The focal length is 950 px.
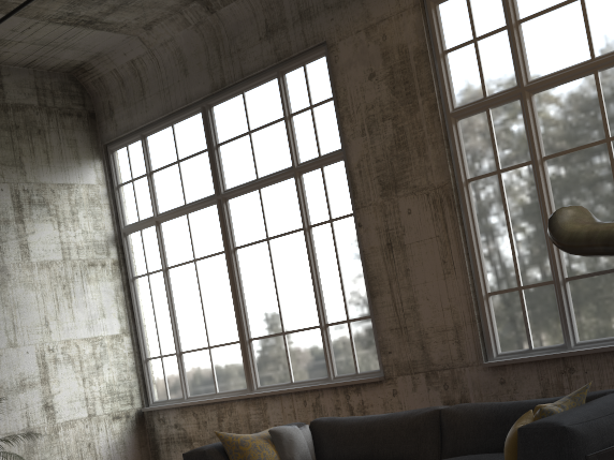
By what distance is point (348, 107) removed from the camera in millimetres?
9472

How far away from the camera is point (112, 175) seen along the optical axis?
475 inches

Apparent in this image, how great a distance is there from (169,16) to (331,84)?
2280 millimetres

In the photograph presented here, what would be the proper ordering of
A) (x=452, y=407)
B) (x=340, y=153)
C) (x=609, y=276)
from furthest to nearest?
(x=340, y=153)
(x=609, y=276)
(x=452, y=407)

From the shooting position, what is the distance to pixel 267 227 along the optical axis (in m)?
10.3

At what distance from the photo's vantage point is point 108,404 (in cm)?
1138

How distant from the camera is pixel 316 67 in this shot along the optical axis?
9.83 m

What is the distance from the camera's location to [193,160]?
36.4 ft

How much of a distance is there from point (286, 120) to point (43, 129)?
3334 mm

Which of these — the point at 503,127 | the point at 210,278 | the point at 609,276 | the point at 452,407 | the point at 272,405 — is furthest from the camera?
the point at 210,278

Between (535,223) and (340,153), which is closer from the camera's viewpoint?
(535,223)

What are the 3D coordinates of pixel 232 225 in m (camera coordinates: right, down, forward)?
(-0.84, -0.05, 10.69)

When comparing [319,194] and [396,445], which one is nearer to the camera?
[396,445]

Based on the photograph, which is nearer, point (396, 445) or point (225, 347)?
point (396, 445)

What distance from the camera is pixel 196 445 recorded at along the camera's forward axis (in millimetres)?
11080

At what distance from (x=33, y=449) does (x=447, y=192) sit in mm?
5484

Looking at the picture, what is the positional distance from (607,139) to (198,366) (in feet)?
18.0

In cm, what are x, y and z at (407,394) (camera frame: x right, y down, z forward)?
(96, 157, 904)

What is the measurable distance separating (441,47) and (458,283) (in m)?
2.14

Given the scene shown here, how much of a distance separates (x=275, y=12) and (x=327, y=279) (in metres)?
2.83

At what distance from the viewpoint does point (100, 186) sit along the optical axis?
39.4 feet

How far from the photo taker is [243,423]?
415 inches

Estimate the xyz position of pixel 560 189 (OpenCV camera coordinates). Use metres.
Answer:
(2.11, -0.33, 8.06)
